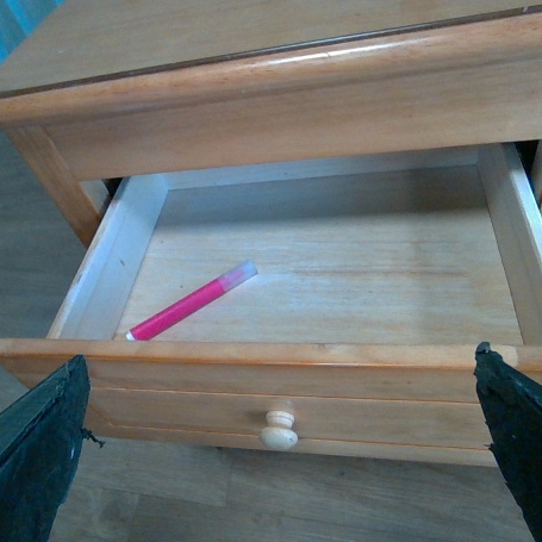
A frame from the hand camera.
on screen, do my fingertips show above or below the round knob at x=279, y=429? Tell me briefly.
In the image, the fingertips are above the round knob at x=279, y=429.
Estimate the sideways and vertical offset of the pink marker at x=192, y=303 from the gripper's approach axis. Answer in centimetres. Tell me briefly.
Shift 4.7 centimetres left and 17.3 centimetres down.
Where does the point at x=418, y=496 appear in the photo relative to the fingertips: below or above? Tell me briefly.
In the photo, the point at x=418, y=496 is below the fingertips.
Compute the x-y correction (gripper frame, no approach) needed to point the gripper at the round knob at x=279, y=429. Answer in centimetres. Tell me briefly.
The gripper should go 1.8 centimetres right and 16.3 centimetres down.
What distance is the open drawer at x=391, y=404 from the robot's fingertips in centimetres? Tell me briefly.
Around 19.7 centimetres to the open drawer at x=391, y=404.
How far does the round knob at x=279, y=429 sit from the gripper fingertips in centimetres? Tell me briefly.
Something like 20.5 centimetres.
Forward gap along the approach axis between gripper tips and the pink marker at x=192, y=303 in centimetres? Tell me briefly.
Approx. 27.1 centimetres.
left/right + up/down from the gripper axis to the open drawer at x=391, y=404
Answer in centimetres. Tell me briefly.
The gripper should go 8.1 centimetres right and 13.6 centimetres down.
